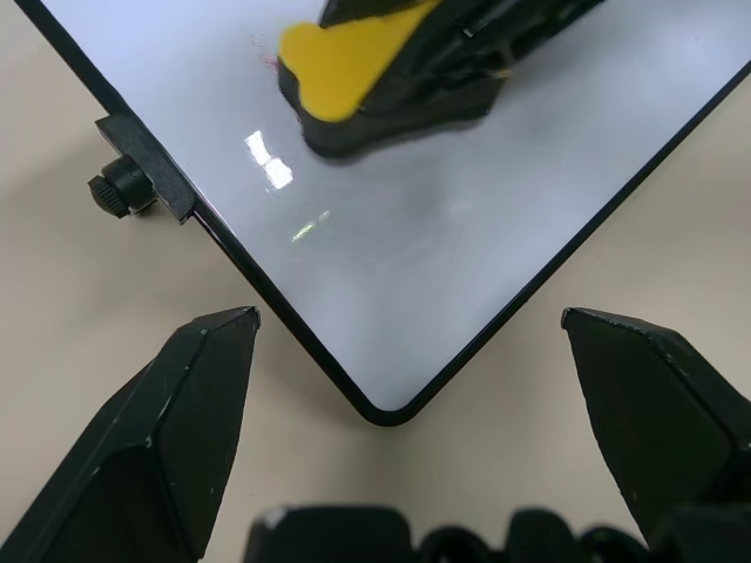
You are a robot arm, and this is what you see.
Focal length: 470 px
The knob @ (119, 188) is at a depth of 121 mm.
